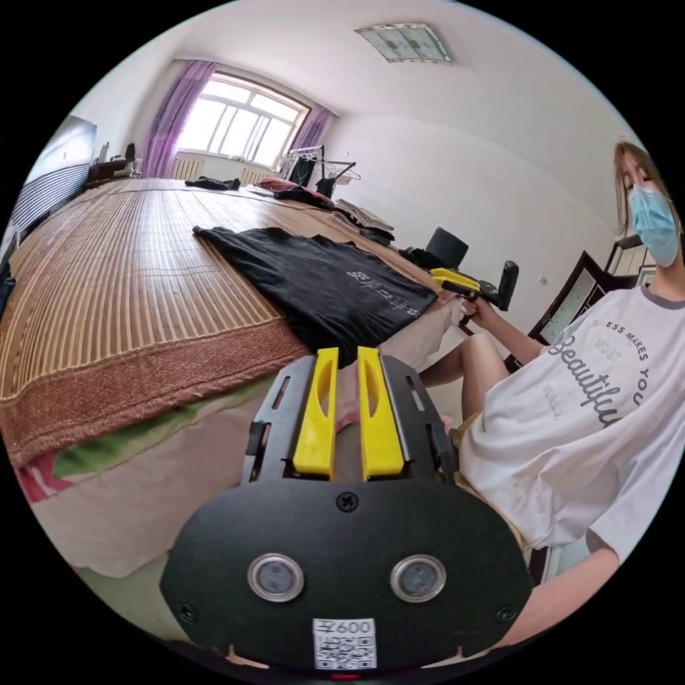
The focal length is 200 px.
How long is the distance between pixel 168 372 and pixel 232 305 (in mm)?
148

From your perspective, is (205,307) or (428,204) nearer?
(205,307)

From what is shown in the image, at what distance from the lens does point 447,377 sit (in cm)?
93.9

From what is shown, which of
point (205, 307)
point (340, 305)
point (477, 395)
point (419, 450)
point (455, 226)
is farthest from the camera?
point (455, 226)

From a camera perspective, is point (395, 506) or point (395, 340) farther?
point (395, 340)

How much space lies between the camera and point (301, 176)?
97.88 inches

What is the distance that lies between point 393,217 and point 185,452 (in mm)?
3622

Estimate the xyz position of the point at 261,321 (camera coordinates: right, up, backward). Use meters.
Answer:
(-0.125, 0.041, -0.273)

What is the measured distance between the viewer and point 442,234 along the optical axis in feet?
7.69

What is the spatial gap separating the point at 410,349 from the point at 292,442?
1.694ft

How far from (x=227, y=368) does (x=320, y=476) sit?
18.6 centimetres

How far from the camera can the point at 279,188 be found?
1.45 meters

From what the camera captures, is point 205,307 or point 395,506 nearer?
point 395,506

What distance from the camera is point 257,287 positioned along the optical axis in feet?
1.05

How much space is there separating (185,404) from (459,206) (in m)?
3.45

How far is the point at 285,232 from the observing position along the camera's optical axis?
1.897 feet

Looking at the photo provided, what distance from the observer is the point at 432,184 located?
227.0cm

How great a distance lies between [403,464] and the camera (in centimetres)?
6.4

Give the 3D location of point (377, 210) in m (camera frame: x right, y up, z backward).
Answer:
(0.500, 2.355, -2.901)

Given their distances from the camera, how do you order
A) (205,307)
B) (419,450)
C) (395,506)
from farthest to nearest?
1. (205,307)
2. (419,450)
3. (395,506)

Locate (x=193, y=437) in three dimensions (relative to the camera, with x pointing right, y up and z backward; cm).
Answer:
(-14.6, -8.3, -14.6)

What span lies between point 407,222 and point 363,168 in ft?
4.47

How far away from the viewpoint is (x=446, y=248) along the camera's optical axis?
2404 millimetres
